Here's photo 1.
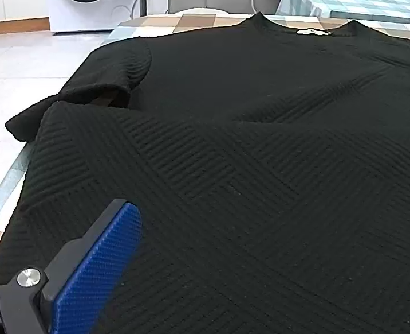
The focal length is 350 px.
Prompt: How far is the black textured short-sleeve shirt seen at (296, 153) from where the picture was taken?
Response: 11.5 inches

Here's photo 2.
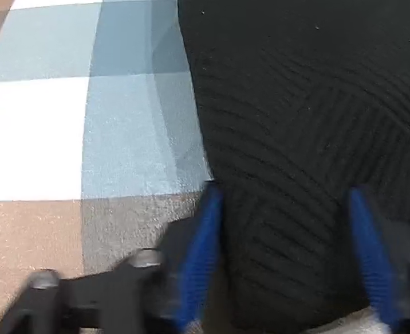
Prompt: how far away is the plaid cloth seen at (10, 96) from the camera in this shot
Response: 6.9 inches

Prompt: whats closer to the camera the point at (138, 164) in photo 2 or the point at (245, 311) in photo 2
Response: The point at (245, 311) in photo 2

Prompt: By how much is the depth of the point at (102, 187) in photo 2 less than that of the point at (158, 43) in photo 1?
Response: 16.3 inches

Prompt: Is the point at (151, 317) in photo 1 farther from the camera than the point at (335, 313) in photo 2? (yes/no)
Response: Yes

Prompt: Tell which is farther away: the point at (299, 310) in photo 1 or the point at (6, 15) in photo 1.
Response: The point at (6, 15) in photo 1

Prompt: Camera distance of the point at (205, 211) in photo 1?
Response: 9.9 inches

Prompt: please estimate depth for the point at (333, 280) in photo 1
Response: 8.0 inches

